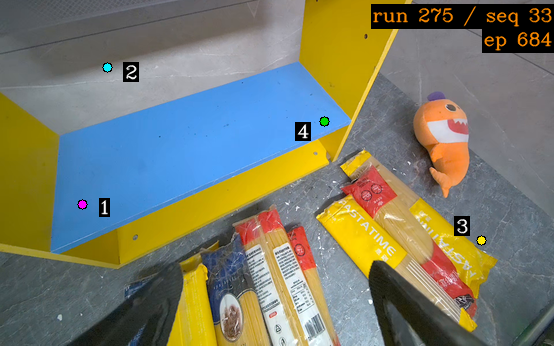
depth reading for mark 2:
15.9 inches.
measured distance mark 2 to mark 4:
18.2 inches.
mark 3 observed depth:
15.9 inches.
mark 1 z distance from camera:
11.0 inches.
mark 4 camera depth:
14.6 inches.
